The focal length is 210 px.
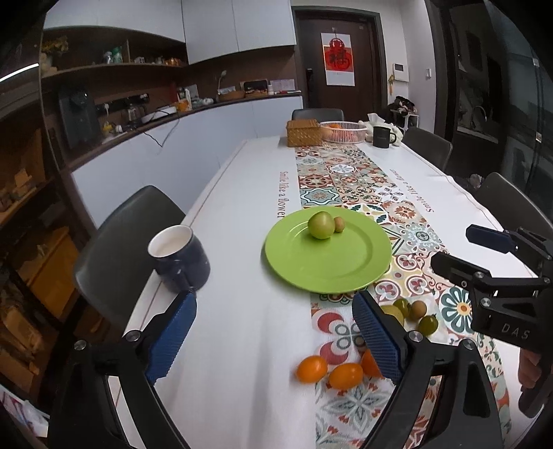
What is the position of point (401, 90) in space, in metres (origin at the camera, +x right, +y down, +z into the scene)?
(1.412, -1.600, 1.625)

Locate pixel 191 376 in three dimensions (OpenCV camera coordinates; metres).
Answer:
(-0.105, 0.180, 0.211)

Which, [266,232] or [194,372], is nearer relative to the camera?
[194,372]

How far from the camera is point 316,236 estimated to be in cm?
36.8

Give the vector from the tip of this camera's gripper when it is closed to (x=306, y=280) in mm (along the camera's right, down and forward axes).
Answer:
(46, 31, 169)

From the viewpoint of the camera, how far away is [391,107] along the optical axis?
1.71 meters

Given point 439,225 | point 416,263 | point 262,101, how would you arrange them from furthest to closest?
point 262,101, point 439,225, point 416,263

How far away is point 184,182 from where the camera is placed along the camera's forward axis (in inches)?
53.24

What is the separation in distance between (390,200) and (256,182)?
0.39 meters

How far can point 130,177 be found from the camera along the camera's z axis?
838 millimetres

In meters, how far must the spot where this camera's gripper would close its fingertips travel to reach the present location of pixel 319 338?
0.16

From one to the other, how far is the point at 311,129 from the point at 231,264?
755 millimetres

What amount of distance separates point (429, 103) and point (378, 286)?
7.041 feet

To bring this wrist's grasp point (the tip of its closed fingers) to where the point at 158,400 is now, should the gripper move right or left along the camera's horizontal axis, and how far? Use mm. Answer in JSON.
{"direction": "left", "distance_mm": 36}

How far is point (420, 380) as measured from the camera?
0.04 meters

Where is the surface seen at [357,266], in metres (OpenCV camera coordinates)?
(0.134, 0.051, 0.319)

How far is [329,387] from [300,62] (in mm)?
2385

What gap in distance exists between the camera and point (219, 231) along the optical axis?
17.76 inches

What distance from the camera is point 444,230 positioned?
363mm

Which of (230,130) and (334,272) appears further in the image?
(230,130)

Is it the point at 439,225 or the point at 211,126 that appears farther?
the point at 211,126

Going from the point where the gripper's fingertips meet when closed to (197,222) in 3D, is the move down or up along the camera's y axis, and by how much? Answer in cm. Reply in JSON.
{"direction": "up", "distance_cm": 6.4}

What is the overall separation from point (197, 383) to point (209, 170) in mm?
1782

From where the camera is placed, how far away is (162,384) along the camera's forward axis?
0.20 metres

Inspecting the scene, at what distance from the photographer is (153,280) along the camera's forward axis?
0.35m

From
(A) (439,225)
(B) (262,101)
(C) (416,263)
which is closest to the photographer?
(C) (416,263)

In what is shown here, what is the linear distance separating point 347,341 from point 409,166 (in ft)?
2.35
